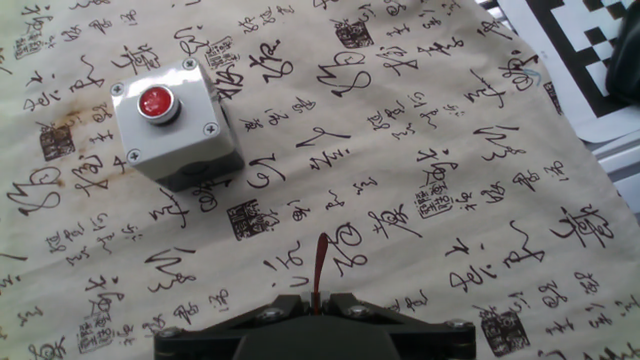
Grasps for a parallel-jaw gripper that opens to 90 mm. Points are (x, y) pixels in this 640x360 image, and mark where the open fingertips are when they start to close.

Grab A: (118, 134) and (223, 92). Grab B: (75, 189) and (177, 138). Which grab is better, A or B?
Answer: A

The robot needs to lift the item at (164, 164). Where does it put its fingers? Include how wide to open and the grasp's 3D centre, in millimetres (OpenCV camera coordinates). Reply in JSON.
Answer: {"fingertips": [[118, 138], [226, 99]], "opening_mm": 90, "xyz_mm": [-119, -45, 360]}

